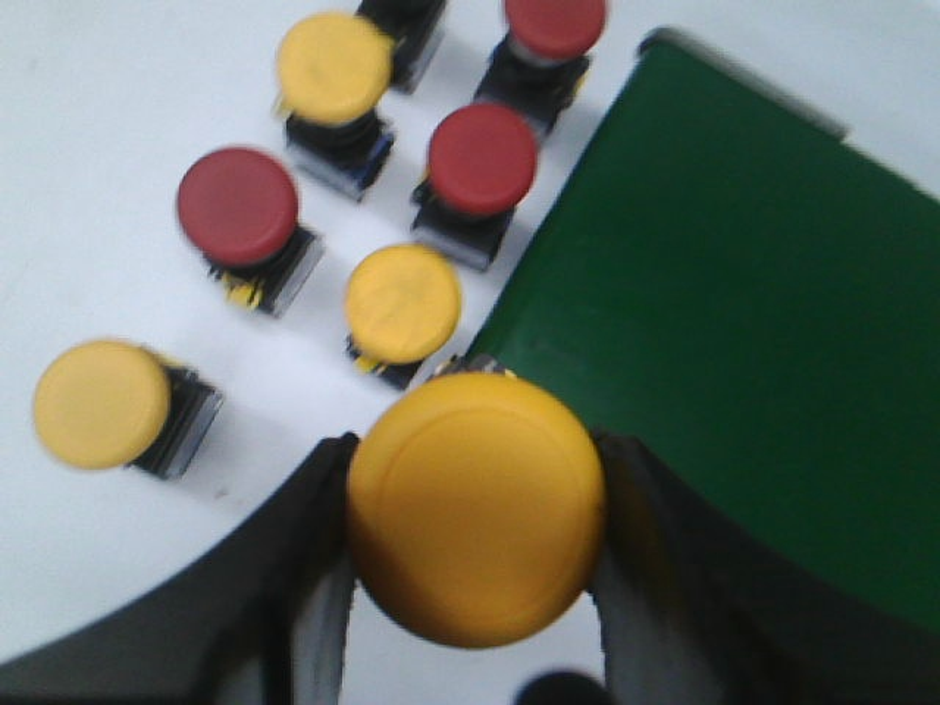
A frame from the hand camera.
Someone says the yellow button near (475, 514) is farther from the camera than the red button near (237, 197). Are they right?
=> no
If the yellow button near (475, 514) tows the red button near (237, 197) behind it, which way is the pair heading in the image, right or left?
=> right
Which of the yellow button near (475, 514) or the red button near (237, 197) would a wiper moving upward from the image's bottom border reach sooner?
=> the yellow button
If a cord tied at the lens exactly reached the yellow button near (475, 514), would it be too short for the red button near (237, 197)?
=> yes
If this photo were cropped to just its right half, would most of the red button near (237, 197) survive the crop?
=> no
